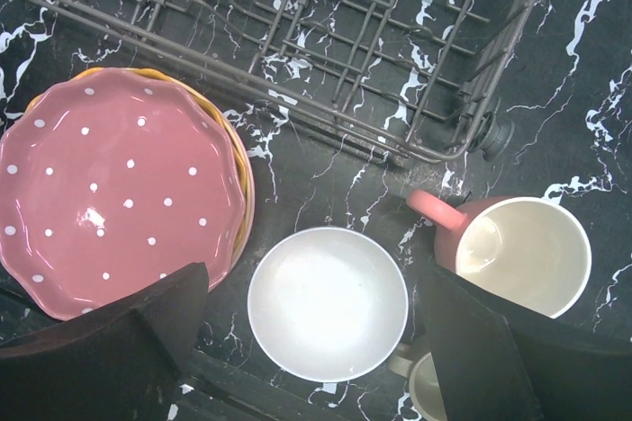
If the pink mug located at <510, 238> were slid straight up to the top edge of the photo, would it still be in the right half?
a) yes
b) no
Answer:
a) yes
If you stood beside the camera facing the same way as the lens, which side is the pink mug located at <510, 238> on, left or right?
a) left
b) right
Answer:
b) right
